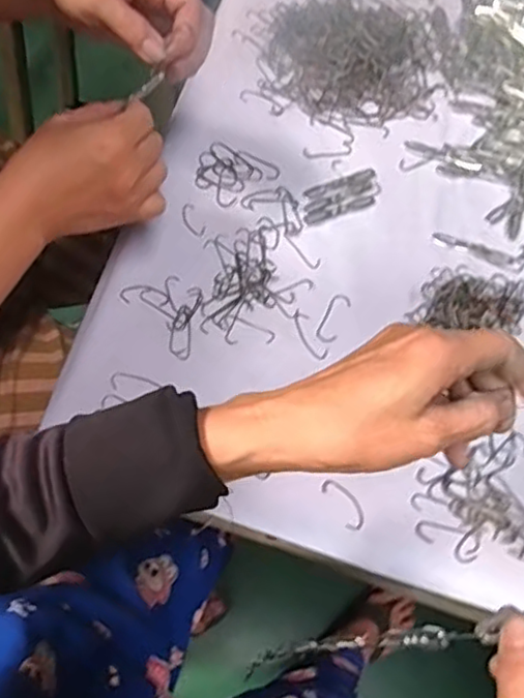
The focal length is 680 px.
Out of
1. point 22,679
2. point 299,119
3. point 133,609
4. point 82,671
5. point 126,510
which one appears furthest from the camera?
point 299,119

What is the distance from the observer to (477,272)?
0.586 metres

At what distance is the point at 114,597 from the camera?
54.7cm

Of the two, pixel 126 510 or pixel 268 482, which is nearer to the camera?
pixel 126 510

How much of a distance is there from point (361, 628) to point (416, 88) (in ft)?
2.831

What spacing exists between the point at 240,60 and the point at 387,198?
0.199 meters

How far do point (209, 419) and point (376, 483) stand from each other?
0.730 feet

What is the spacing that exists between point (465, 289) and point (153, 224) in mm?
259

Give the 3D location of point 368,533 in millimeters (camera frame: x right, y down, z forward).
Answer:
(72, 129, 478)

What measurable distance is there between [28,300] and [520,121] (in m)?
0.478

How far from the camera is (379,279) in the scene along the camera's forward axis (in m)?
0.566

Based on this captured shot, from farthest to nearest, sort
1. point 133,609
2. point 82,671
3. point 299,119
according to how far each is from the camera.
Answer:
point 299,119
point 133,609
point 82,671

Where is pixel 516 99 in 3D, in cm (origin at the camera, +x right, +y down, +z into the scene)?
(23.1, -22.9, 66.3)

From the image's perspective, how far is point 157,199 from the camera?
475mm

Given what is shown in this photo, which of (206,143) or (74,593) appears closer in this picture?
(74,593)

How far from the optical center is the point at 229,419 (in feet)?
1.004

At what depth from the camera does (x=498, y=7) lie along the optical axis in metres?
0.714

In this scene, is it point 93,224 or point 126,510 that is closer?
point 126,510

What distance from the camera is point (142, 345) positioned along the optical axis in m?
0.512

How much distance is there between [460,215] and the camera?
615 millimetres

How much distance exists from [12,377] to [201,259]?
18.4 cm

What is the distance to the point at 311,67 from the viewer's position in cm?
65.7

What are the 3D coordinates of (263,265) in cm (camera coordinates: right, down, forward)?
(-0.1, -6.8, 56.2)
